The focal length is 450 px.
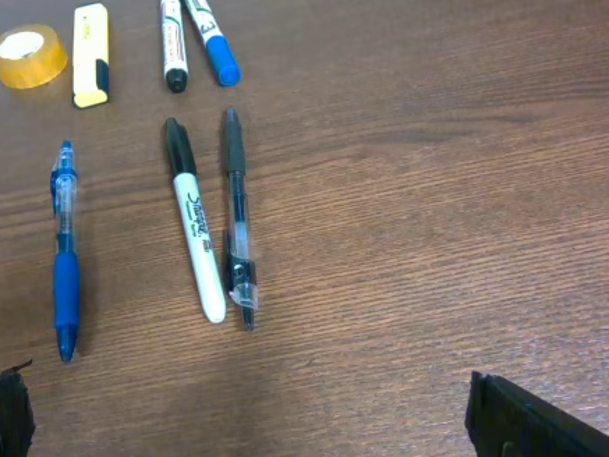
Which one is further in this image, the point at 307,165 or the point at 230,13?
the point at 230,13

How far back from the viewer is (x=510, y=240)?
0.223 meters

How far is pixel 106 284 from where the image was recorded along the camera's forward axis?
8.64 inches

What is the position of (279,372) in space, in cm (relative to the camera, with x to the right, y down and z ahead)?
(-1.1, 6.1, 19.2)

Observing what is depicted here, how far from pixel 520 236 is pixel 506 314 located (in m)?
0.042

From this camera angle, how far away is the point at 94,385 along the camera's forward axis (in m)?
0.192

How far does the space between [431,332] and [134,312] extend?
0.136 meters

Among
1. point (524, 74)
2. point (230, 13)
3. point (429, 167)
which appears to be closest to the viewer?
point (429, 167)

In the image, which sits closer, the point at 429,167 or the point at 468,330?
the point at 468,330

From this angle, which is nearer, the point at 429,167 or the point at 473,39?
the point at 429,167

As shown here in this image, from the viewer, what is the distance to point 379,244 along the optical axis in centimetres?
22.5

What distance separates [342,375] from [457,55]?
21.9 cm

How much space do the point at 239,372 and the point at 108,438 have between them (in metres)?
0.061

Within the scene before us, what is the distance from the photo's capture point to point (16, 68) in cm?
30.5

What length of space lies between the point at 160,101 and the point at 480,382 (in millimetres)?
266

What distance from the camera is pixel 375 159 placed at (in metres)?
0.255

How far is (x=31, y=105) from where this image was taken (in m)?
0.303

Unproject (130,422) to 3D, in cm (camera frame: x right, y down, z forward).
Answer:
(-7.3, 8.2, 18.2)

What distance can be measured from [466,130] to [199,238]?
15.9cm

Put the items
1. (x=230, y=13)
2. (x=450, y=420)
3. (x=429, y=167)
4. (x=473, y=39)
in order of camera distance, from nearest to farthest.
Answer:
1. (x=450, y=420)
2. (x=429, y=167)
3. (x=473, y=39)
4. (x=230, y=13)

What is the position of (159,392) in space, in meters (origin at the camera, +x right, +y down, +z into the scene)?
(-0.063, 0.071, 0.189)

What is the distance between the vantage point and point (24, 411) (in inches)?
3.41

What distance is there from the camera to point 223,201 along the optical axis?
9.65 inches
